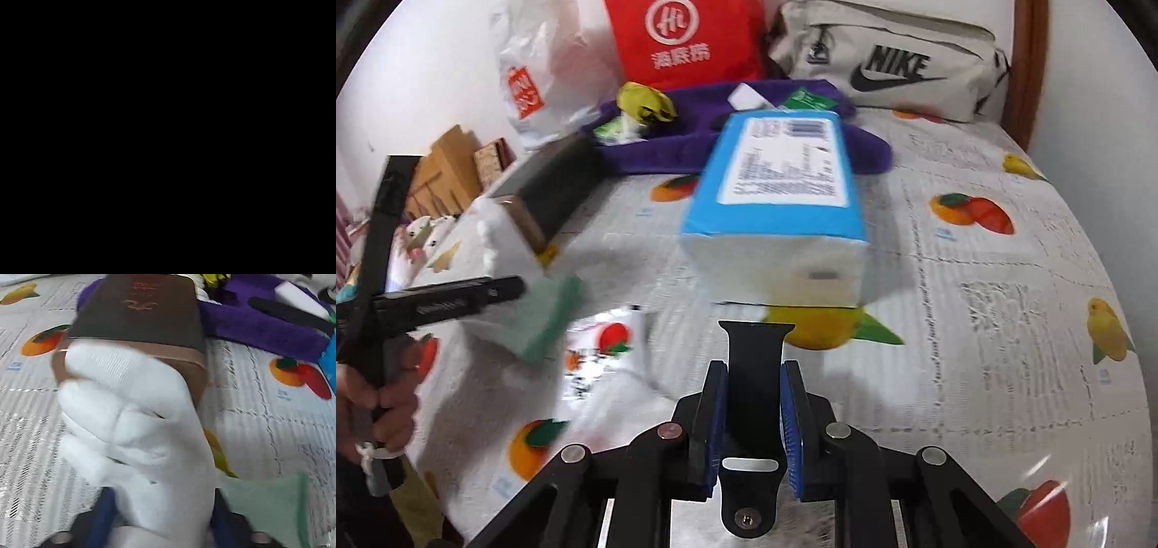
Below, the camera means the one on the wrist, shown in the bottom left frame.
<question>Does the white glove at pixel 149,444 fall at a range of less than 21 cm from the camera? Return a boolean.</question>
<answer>true</answer>
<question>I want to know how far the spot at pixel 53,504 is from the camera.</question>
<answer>about 11.0 cm</answer>
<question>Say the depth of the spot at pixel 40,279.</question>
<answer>about 29.9 cm</answer>
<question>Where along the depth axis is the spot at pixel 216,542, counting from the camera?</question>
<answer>about 8.4 cm</answer>
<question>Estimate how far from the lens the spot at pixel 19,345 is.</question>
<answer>about 18.9 cm</answer>
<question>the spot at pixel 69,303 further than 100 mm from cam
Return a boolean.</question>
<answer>true</answer>
